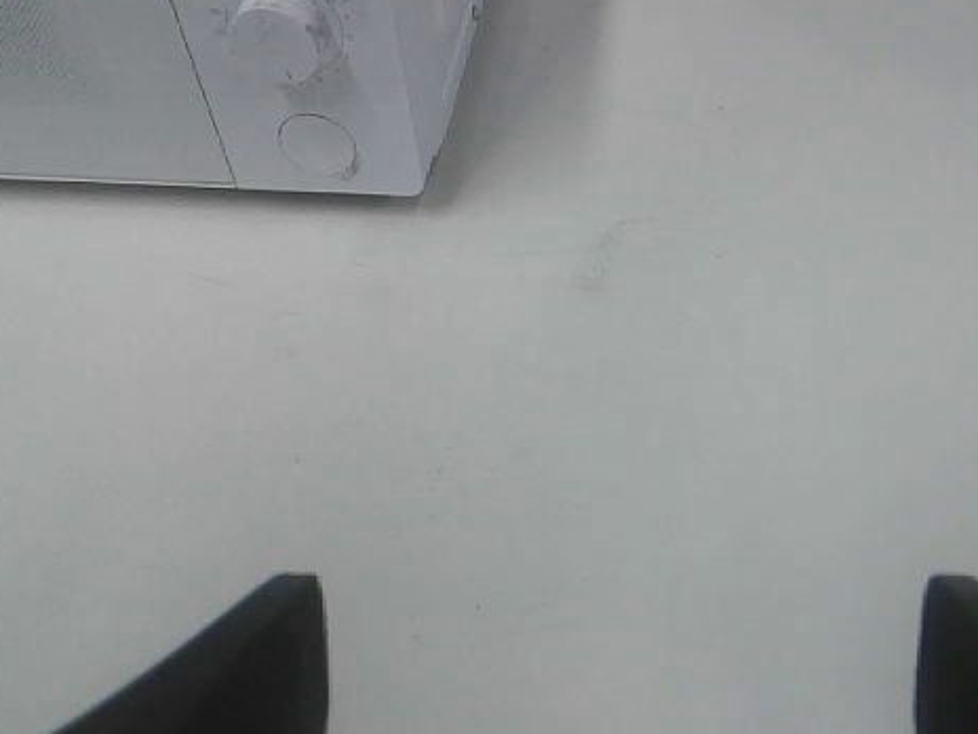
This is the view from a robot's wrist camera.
1. Would the hand remain short of the round control @ (285,43) following a 30 cm forward move along its axis?
(A) Yes (B) No
(A) Yes
2. Robot, how far up or down in your own frame do you need to shift to line up with the microwave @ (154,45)?
(A) down by 4.1 cm (B) up by 4.1 cm
(B) up by 4.1 cm
3. Tell me the sideways offset of the round button @ (319,144) relative to the end effector.
(A) right by 13.7 cm (B) left by 13.7 cm
(B) left by 13.7 cm
4. Could you tell me the side and height adjustment to line the gripper up with the round control @ (285,43)?
(A) left by 13.4 cm, down by 4.4 cm (B) right by 13.4 cm, up by 4.4 cm (C) right by 13.4 cm, down by 4.4 cm (D) left by 13.4 cm, up by 4.4 cm
(D) left by 13.4 cm, up by 4.4 cm
5. is the microwave on the gripper's right side
(A) Yes (B) No
(B) No
